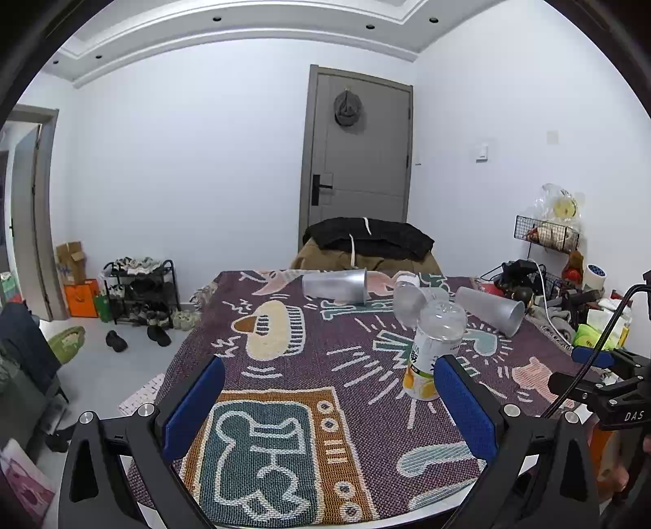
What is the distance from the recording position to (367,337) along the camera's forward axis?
457mm

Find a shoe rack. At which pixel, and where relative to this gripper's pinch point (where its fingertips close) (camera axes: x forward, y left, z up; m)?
(138, 289), offset (1.414, 1.467, -0.019)

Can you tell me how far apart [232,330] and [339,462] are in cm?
31.5

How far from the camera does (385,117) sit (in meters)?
1.683

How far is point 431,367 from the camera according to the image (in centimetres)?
27.8

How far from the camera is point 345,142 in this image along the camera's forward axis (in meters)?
1.706

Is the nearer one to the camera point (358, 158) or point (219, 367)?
point (219, 367)

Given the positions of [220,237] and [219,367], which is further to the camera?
[220,237]

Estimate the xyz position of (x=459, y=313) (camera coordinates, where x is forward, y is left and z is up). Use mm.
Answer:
(273, -159, -38)

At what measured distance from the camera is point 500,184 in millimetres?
987

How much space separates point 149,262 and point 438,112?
2.406m

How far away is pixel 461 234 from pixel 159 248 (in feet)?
7.200

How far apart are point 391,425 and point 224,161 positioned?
1899mm

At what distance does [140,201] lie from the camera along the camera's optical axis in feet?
4.966

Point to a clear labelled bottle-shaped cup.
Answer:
(435, 350)

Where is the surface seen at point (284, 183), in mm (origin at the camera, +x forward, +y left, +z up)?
(1745, 324, 735)

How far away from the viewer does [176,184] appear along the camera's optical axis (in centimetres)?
155.4

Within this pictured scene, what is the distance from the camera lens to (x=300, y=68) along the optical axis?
1418 millimetres
